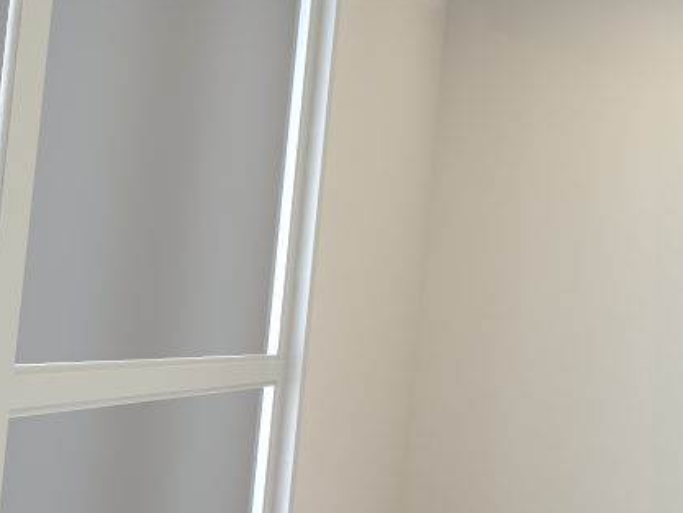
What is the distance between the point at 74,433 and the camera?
309 centimetres

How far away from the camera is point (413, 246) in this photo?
6371 millimetres

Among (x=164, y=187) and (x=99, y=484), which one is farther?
(x=164, y=187)

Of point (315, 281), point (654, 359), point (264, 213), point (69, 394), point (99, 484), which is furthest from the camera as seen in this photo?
point (654, 359)

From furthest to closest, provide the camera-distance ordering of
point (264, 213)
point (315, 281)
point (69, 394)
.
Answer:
point (315, 281), point (264, 213), point (69, 394)

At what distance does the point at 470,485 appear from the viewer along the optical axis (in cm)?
660

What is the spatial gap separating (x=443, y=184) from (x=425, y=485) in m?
1.39

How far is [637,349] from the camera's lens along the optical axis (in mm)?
6462

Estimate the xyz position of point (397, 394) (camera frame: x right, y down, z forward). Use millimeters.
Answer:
(243, 595, 6279)

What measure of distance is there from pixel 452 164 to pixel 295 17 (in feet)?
7.72

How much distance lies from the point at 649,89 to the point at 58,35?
13.7ft

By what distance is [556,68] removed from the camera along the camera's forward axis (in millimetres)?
6617

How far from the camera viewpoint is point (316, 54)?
4.68 meters

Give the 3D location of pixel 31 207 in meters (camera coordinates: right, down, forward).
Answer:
(-0.58, -0.09, 2.80)

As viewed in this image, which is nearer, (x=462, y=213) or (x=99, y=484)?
(x=99, y=484)

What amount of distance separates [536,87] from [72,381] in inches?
158

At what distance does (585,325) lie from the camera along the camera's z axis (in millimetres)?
6524

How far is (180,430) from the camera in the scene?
3.75 meters

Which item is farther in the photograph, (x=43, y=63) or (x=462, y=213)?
(x=462, y=213)

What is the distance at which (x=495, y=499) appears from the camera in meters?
6.57

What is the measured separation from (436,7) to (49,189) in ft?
12.5

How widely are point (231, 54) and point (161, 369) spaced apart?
2.92 ft

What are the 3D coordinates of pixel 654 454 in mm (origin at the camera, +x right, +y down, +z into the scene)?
(1404, 893, 6421)
